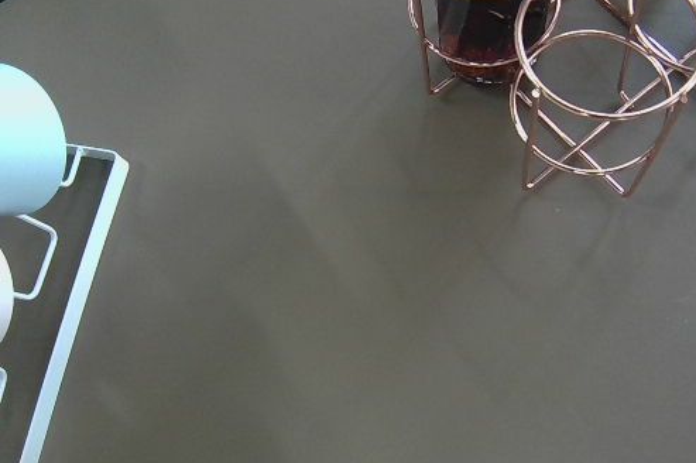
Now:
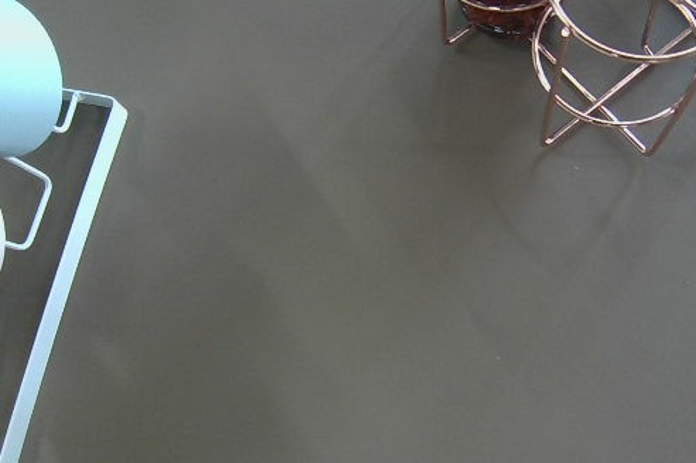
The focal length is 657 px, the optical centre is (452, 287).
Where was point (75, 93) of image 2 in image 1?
[79, 148]
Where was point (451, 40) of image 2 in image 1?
[435, 90]
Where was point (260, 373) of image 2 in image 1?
[257, 414]
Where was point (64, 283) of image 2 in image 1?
[69, 330]
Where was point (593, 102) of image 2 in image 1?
[572, 146]
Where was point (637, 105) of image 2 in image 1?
[614, 148]
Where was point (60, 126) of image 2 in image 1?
[65, 180]
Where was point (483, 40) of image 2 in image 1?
[467, 88]
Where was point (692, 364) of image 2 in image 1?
[672, 398]
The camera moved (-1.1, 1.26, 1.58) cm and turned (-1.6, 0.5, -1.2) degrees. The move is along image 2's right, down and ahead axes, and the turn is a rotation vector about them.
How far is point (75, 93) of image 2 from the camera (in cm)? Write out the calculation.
In image 1: (79, 148)
Lens distortion: small
With the camera's turn undone = (79, 148) rotated by (1.6, -0.5, 1.2) degrees = (72, 120)
Shift in y = 120 - 93 = 27 px
Pixels from centre = 120 - 287 = -167 px
Depth = (focal length * move down - pixels from centre * move ahead) / shift = (657 * 1.26 - (-167) * 1.58) / 27 = (827.82 - (-263.86)) / 27 = 1091.68 / 27 = 40.4 cm
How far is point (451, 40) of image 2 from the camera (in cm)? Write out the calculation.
In image 1: (435, 90)
Lens distortion: small
With the camera's turn undone = (435, 90) rotated by (1.6, -0.5, 1.2) degrees = (433, 69)
Shift in y = 69 - 40 = 29 px
Pixels from centre = 69 - 287 = -218 px
Depth = (focal length * move down - pixels from centre * move ahead) / shift = (657 * 1.26 - (-218) * 1.58) / 29 = (827.82 - (-344.44)) / 29 = 1172.26 / 29 = 40.4 cm
